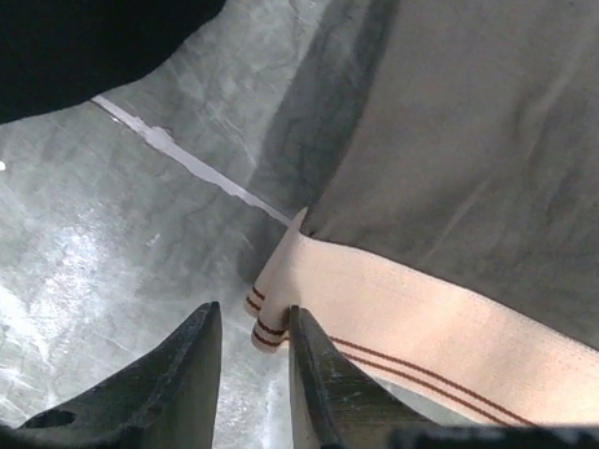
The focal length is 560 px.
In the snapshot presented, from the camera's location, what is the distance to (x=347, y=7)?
5.88 inches

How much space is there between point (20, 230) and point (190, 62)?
0.212ft

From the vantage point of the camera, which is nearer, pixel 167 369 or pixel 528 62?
pixel 167 369

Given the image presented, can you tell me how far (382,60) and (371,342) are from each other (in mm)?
79

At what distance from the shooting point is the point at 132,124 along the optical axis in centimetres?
14.6

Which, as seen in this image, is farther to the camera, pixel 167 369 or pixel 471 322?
pixel 471 322

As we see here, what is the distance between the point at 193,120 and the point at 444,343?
9.8cm

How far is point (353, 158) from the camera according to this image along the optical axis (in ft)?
0.51

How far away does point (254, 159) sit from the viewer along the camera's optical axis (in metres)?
0.16

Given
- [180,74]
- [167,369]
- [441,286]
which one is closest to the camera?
[167,369]

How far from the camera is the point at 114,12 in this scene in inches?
4.50

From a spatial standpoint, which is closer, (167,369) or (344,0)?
(167,369)

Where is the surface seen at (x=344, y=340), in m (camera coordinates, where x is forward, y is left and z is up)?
(0.163, -0.013, -0.034)

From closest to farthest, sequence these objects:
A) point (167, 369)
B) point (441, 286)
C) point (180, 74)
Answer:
point (167, 369) < point (180, 74) < point (441, 286)

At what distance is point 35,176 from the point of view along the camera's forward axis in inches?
5.70

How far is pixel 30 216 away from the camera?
0.15 m

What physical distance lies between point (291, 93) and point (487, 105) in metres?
0.06

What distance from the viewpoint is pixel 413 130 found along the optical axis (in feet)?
0.52

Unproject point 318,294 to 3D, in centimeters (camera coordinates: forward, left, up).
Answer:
(15.8, -0.5, -2.0)

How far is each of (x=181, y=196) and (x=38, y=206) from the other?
0.04m

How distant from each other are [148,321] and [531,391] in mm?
119

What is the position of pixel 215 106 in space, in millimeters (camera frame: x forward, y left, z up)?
(150, 23, 31)

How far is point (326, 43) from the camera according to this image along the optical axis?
151 millimetres
